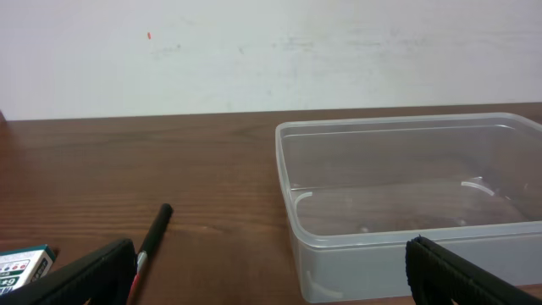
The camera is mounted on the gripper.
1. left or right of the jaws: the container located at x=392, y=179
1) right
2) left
1)
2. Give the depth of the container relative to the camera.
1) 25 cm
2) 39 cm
2)
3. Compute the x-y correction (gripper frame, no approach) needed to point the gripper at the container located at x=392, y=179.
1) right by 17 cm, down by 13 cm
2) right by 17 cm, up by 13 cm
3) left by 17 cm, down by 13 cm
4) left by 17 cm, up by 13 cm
1)
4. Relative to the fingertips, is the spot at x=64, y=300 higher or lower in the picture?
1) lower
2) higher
1)
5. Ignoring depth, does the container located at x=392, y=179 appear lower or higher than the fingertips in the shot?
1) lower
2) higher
2)
